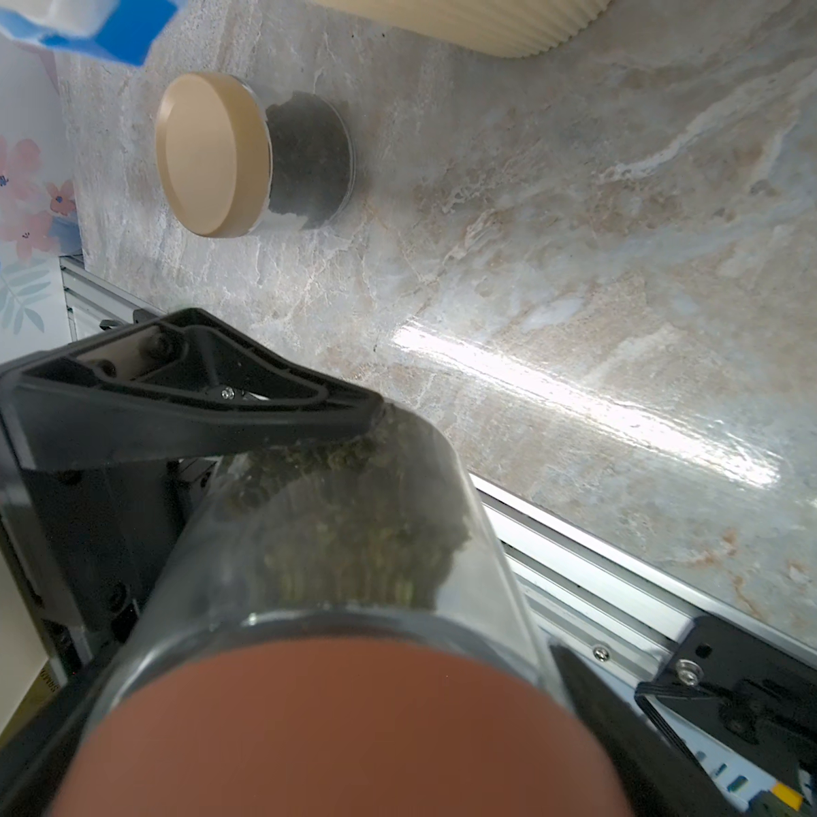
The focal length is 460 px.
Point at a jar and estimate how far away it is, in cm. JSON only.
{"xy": [252, 146], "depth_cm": 25.4}
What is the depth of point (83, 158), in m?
0.562
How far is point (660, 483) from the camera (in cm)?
26.9
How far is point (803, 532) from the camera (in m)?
0.235
